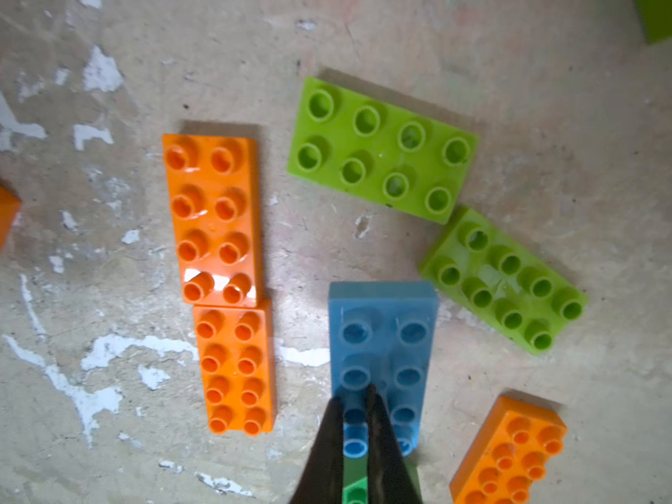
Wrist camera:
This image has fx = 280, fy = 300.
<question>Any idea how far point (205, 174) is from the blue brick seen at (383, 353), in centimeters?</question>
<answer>About 8.7 centimeters.</answer>
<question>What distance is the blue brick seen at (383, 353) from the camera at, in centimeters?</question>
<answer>Maybe 8.6 centimeters.</answer>
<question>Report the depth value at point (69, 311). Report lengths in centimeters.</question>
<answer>Depth: 14.2 centimeters.</answer>
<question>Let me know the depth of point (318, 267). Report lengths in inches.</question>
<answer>About 5.0 inches.</answer>
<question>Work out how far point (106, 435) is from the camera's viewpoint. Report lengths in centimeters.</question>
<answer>I'd estimate 16.5 centimeters.</answer>
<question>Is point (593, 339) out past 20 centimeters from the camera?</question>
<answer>No</answer>
